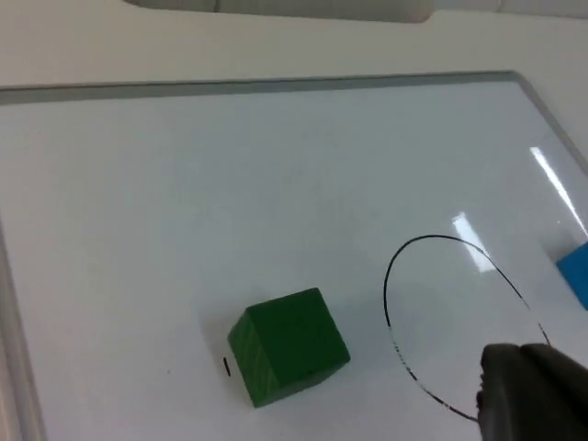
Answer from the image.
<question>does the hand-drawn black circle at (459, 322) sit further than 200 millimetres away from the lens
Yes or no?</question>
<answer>Yes.</answer>
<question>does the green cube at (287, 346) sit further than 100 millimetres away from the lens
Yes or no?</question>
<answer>Yes.</answer>
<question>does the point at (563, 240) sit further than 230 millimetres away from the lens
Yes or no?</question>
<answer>Yes.</answer>
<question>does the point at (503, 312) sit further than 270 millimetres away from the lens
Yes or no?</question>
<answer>Yes.</answer>
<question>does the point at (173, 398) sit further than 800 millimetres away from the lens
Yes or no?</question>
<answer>No.</answer>
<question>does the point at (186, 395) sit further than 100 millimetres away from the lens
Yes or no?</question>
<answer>Yes.</answer>
